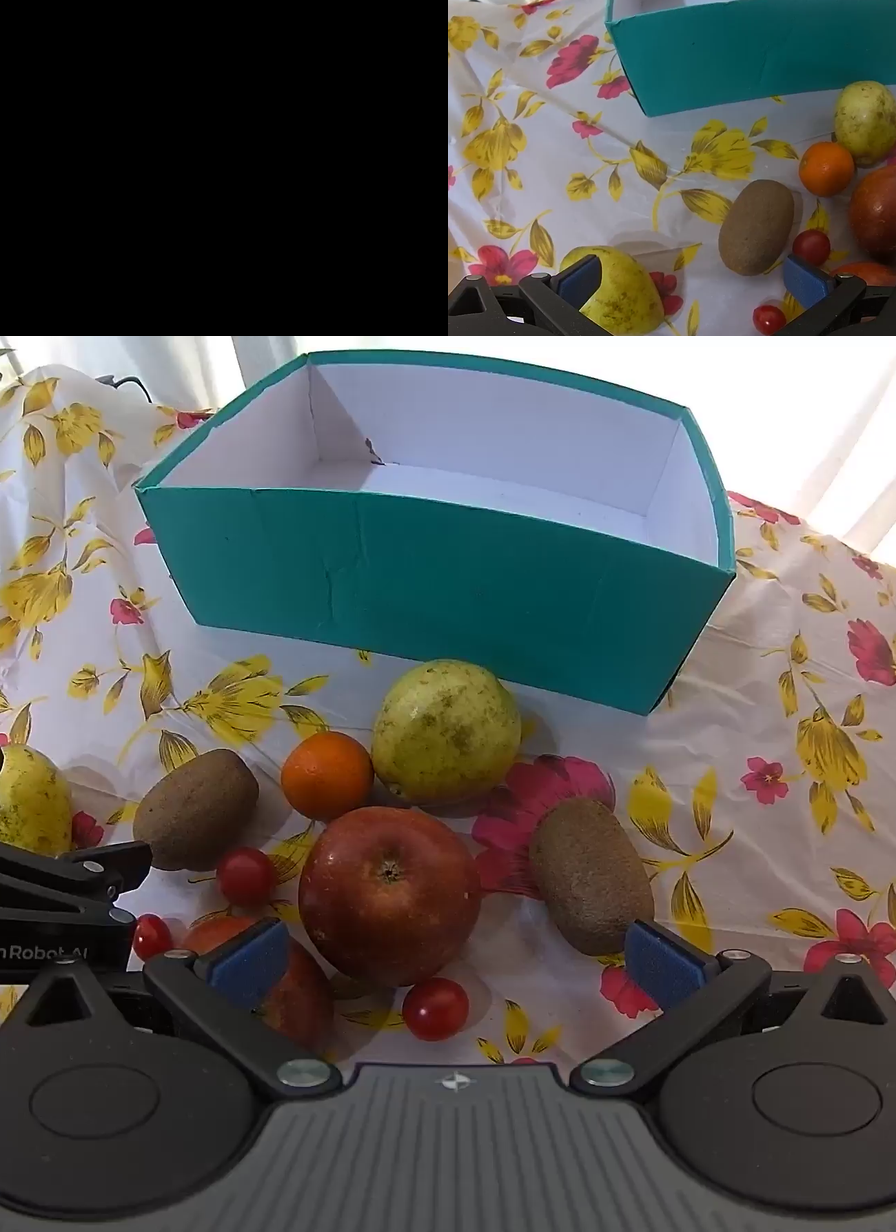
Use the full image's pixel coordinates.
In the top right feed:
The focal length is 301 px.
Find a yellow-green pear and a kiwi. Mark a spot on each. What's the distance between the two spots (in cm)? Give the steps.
Yellow-green pear: pixel (619, 292), depth ≈ 15.9 cm
Kiwi: pixel (756, 227), depth ≈ 17.9 cm
Difference in the image plane ≈ 8.8 cm
Depth difference = 17.9 − 15.9 = 2.0 cm
Straight-line distance = √(difference in the image plane² + depth difference²) = √(8.8² + 2.0²) = 9.0 cm
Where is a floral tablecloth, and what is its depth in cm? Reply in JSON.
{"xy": [490, 142], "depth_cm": 26.6}
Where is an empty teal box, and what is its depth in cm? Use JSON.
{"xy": [769, 52], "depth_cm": 20.3}
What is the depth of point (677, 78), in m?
0.221
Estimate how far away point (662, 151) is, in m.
0.249
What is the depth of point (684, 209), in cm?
22.7
